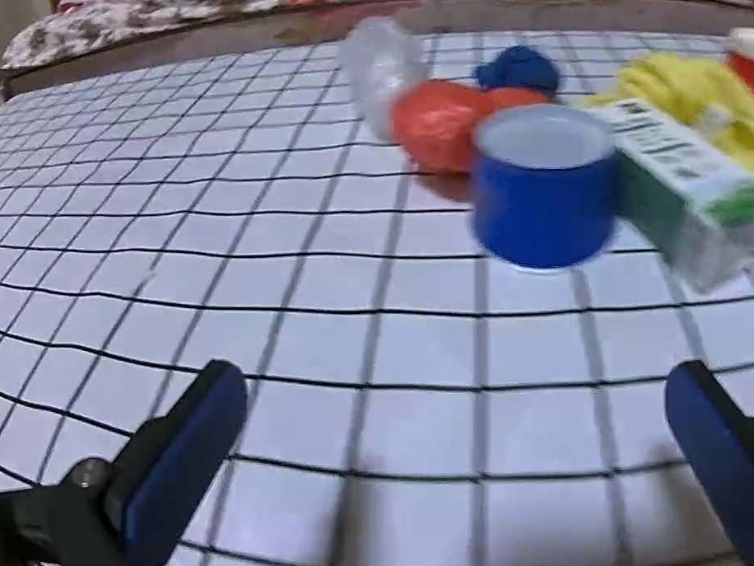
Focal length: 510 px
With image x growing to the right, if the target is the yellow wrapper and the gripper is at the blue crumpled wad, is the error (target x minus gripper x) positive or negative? Positive
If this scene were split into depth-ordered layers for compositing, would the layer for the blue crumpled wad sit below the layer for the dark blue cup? Yes
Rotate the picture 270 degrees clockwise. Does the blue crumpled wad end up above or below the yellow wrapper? Below
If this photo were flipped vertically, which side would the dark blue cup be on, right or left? Right
